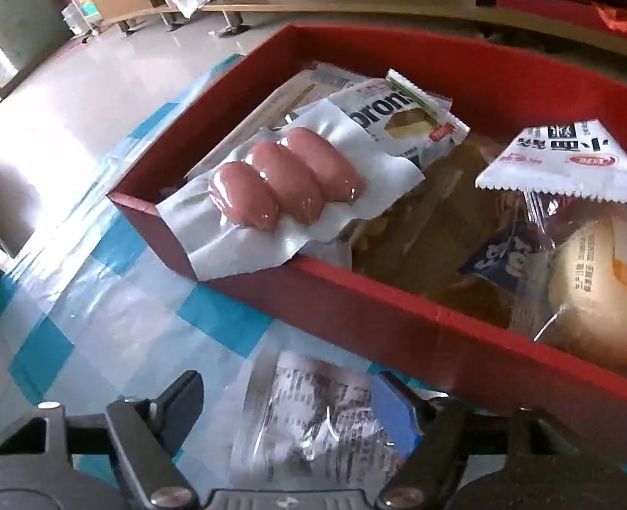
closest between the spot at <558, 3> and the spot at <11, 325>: spot at <11, 325>
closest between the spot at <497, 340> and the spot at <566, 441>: spot at <566, 441>
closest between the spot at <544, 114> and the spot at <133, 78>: spot at <544, 114>
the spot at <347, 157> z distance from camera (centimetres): 15.8
